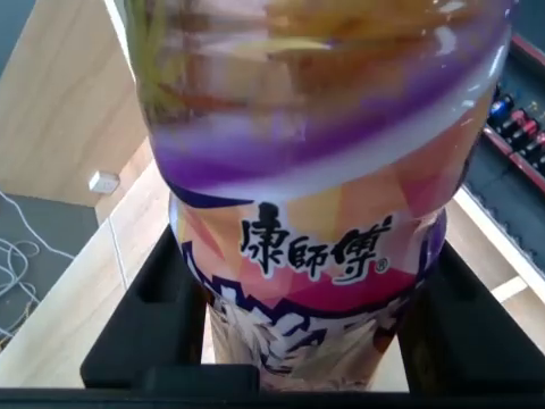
Give me the range from the camera to the spot at <186, 198>. I need it in m.
~0.069 meters

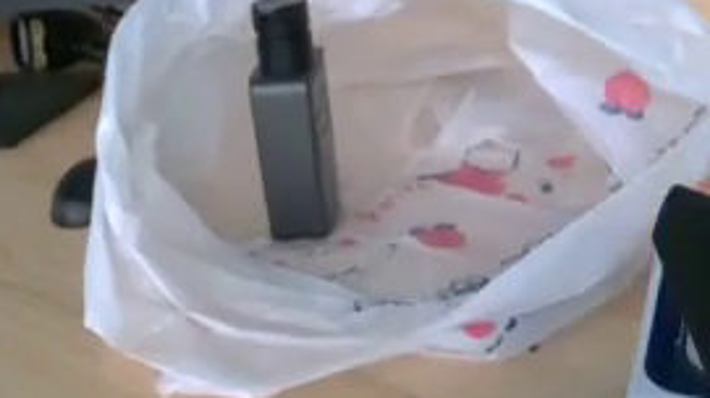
Give me the range from the camera to the spot at <344, 352>. I need it in m.
~0.374 meters

